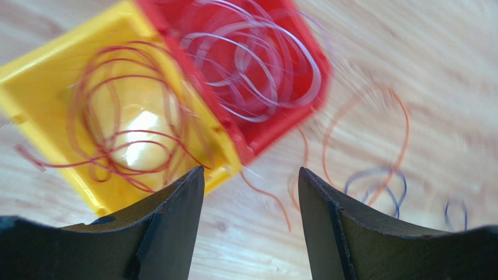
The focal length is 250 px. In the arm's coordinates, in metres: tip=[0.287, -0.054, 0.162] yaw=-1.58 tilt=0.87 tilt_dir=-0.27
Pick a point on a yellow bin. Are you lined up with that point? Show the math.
Yellow bin: at (35, 111)
Where the gripper would land if it went straight down: (218, 155)
Error right in the picture ≈ -0.144 m
Error up in the picture ≈ 0.040 m
Picture right, in the arm's axes = (cos(yaw), sin(yaw)) = (cos(-1.58), sin(-1.58)) = (-0.009, -1.000)
Picture up, in the arm's axes = (-sin(yaw), cos(yaw)) = (1.000, -0.009)
Move = error right * picture right + error up * picture up = -0.144 * (-0.009, -1.000) + 0.040 * (1.000, -0.009) = (0.041, 0.144) m
New position = tip + move = (0.287, -0.054) + (0.041, 0.144) = (0.328, 0.090) m
Length of the move = sqrt(0.041^2 + 0.144^2) = 0.150 m
Lined up (within 0.02 m)? 0.150 >= 0.02, so no
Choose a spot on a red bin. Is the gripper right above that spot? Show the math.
Red bin: at (286, 122)
Where the gripper would land if it went straight down: (218, 155)
Error right in the picture ≈ 0.075 m
Error up in the picture ≈ 0.037 m
Picture right, in the arm's axes = (cos(yaw), sin(yaw)) = (cos(-1.58), sin(-1.58)) = (-0.009, -1.000)
Picture up, in the arm's axes = (-sin(yaw), cos(yaw)) = (1.000, -0.009)
Move = error right * picture right + error up * picture up = 0.075 * (-0.009, -1.000) + 0.037 * (1.000, -0.009) = (0.036, -0.075) m
New position = tip + move = (0.287, -0.054) + (0.036, -0.075) = (0.323, -0.129) m
Length of the move = sqrt(0.036^2 + (-0.075)^2) = 0.083 m
Lined up (within 0.02 m)? 0.083 >= 0.02, so no
